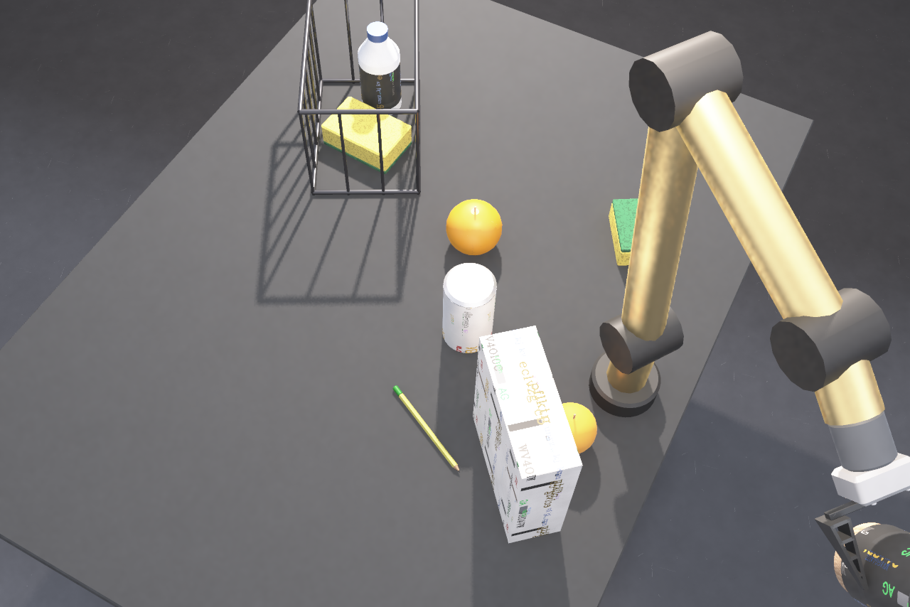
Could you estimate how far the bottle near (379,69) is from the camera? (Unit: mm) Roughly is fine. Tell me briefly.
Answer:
The camera is 1407 millimeters from the bottle near (379,69).
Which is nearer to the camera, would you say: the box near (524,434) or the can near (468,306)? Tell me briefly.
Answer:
The box is in front.
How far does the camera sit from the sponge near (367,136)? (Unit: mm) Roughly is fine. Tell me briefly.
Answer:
1418 millimeters or so.
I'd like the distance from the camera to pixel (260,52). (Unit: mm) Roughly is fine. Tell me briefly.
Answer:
2444 millimeters, roughly.
